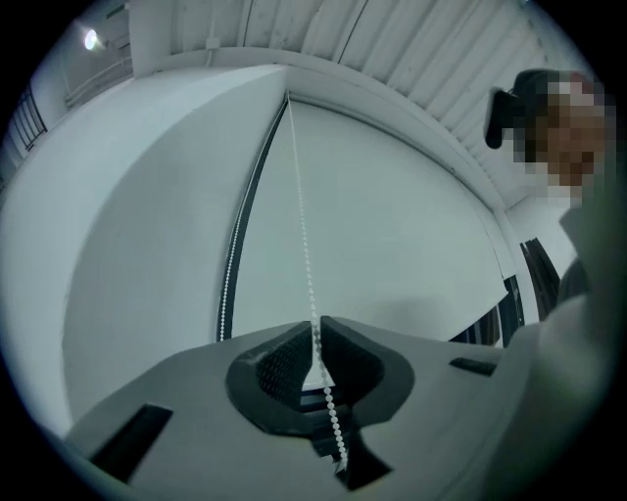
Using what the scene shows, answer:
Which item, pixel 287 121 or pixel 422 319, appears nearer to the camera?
pixel 422 319

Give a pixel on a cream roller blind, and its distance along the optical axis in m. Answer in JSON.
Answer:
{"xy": [393, 224], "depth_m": 0.401}

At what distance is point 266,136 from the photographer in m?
0.440

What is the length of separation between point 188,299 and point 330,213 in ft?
1.075

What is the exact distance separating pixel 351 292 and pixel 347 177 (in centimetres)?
35.1

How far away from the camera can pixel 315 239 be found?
0.305 m

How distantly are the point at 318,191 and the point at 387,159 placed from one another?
0.525 metres

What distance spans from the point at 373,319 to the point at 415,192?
0.591 m

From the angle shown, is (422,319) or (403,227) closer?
(422,319)

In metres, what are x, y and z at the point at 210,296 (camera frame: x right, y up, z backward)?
(-0.161, -0.074, -0.194)

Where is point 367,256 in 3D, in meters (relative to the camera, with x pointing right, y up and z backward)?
(0.120, -0.019, -0.322)

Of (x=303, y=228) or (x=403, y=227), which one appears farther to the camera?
(x=403, y=227)

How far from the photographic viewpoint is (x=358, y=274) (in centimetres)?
29.6

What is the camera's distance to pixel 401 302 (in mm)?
296

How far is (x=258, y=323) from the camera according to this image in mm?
210

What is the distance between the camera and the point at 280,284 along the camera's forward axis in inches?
9.72

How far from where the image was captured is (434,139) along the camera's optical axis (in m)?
0.920

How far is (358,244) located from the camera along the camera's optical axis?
0.330 meters
